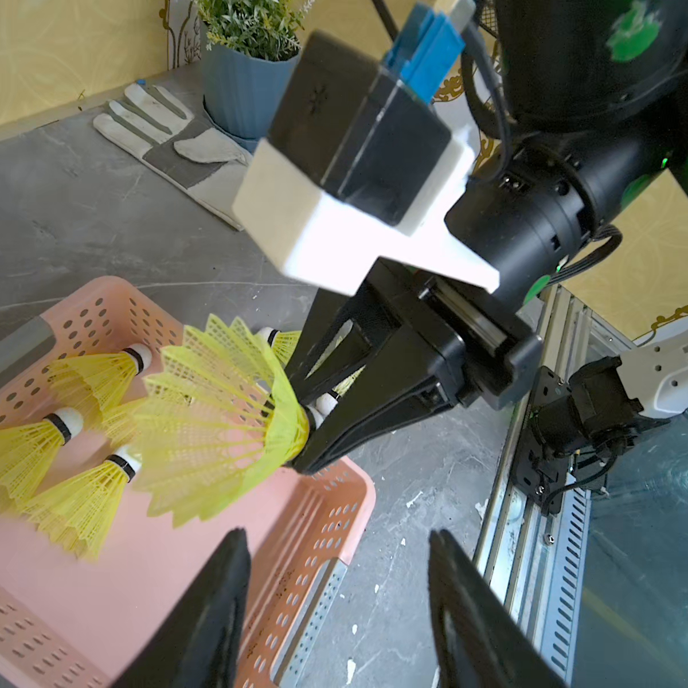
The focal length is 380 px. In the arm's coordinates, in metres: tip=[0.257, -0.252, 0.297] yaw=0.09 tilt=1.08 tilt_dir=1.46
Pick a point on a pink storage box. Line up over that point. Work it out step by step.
Pink storage box: pixel (56, 617)
Going straight down, the gripper lands at: (213, 585)
Offset right in the image ≈ -0.107 m
Offset up in the image ≈ -0.019 m
Image right, in the arm's axes = (cos(yaw), sin(yaw)) = (cos(0.09), sin(0.09)) = (0.996, 0.090)
Image up, in the arm's axes = (-sin(yaw), cos(yaw)) = (-0.090, 0.996)
Move = offset right × image right + offset up × image up = -0.107 × (0.996, 0.090) + (-0.019) × (-0.090, 0.996) = (-0.105, -0.029) m
Goal = tip + move = (0.257, -0.252) + (-0.105, -0.029) = (0.152, -0.281) m
Length of the move = √((-0.105)² + (-0.029)²) = 0.109 m
Lined up before moving (within 0.02 m)? 0.109 ≥ 0.02, so no
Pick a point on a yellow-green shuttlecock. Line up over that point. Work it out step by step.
Yellow-green shuttlecock: pixel (90, 380)
Going straight down, the gripper lands at: (213, 585)
Offset right in the image ≈ -0.122 m
Offset up in the image ≈ 0.129 m
Image right, in the arm's axes = (cos(yaw), sin(yaw)) = (cos(0.09), sin(0.09)) = (0.996, 0.090)
Image up, in the arm's axes = (-sin(yaw), cos(yaw)) = (-0.090, 0.996)
Move = offset right × image right + offset up × image up = -0.122 × (0.996, 0.090) + 0.129 × (-0.090, 0.996) = (-0.133, 0.118) m
Goal = tip + move = (0.257, -0.252) + (-0.133, 0.118) = (0.124, -0.134) m
Length of the move = √((-0.133)² + 0.118²) = 0.178 m
Lined up before moving (within 0.02 m)? 0.178 ≥ 0.02, so no
